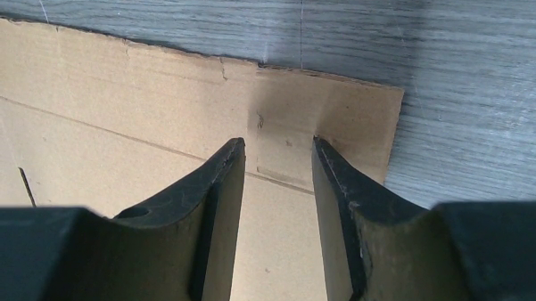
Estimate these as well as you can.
The lateral correction needed for the compact brown cardboard box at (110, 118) is to the left.
In this image, the depth of the compact brown cardboard box is roughly 19.7 cm.
